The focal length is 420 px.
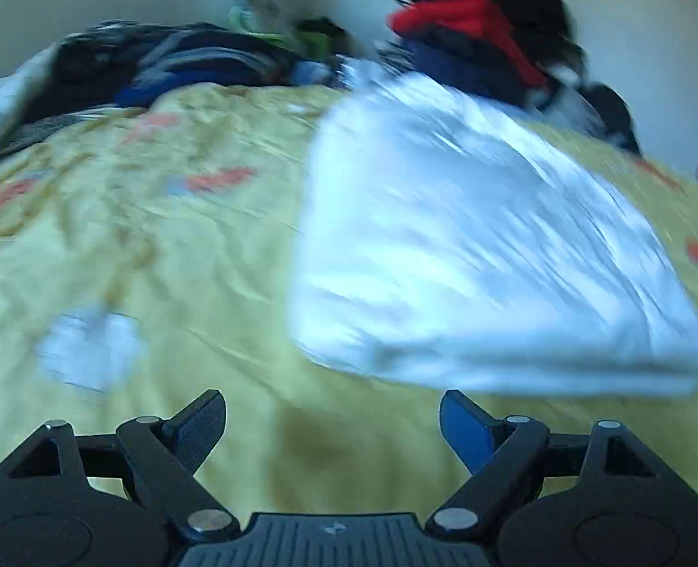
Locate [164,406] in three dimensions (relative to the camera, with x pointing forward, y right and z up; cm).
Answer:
(19.0, -9.2, -6.1)

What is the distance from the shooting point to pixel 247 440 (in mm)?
184

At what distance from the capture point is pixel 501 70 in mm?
1440

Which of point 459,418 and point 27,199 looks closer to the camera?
point 459,418

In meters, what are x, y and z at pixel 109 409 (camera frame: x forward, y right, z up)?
(0.181, -0.120, -0.063)

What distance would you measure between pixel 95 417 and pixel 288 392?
0.102 meters

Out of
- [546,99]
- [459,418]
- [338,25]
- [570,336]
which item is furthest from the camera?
[338,25]

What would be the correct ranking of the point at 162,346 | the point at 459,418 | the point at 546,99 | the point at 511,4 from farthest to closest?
the point at 546,99, the point at 511,4, the point at 162,346, the point at 459,418

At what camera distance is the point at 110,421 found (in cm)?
17.5

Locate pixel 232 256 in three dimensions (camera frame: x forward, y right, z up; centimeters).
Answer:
(29.4, -8.4, 2.0)

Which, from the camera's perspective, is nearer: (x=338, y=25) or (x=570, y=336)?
(x=570, y=336)

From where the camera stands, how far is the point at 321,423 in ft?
0.647

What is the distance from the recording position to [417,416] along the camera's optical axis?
0.677 ft

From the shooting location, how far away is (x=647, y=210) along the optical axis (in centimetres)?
50.0

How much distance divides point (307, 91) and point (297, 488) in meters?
0.735

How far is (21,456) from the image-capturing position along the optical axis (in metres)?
0.066

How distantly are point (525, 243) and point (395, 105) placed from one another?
0.191m

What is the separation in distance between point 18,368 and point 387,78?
35.33 inches

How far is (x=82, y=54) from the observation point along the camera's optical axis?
683 millimetres

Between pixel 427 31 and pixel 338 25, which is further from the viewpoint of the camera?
pixel 338 25

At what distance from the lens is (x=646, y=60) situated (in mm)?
1494

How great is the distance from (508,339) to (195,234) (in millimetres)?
242

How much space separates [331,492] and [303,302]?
0.099 metres
